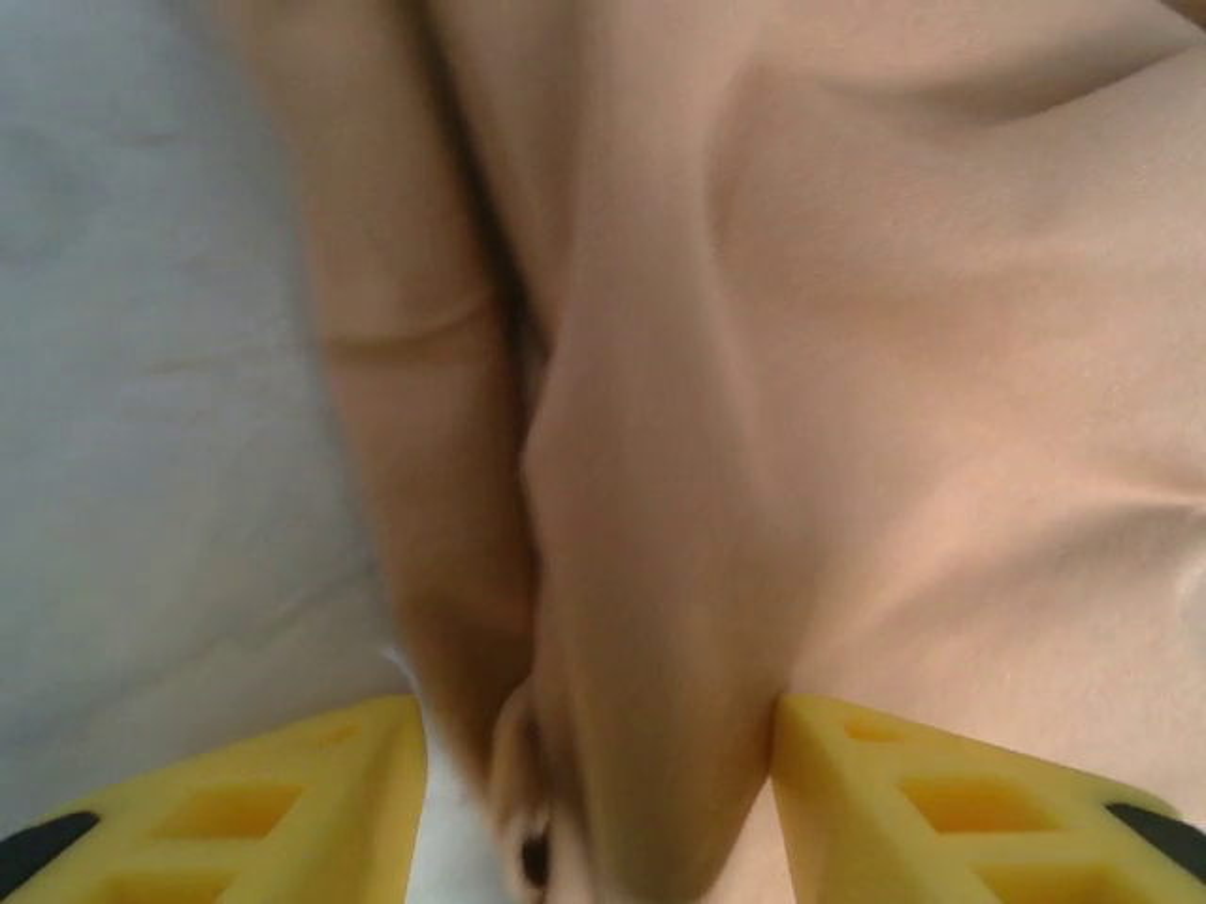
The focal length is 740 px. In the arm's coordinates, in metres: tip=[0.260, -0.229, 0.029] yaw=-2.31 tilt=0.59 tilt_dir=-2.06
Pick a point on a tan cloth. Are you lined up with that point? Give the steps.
Tan cloth: at (860, 262)
Going straight down, the gripper lands at: (598, 734)
Error right in the picture: about 0.037 m
Error up in the picture: about 0.056 m
Picture right, in the arm's axes = (cos(yaw), sin(yaw)) = (cos(-2.31), sin(-2.31)) = (-0.674, -0.739)
Picture up, in the arm's axes = (-sin(yaw), cos(yaw)) = (0.739, -0.674)
Move = error right * picture right + error up * picture up = 0.037 * (-0.674, -0.739) + 0.056 * (0.739, -0.674) = (0.016, -0.065) m
Target = tip + move = (0.260, -0.229) + (0.016, -0.065) = (0.276, -0.294) m
Distance to move = sqrt(0.016^2 + (-0.065)^2) = 0.067 m
Lined up (within 0.02 m)? 0.067 >= 0.02, so no
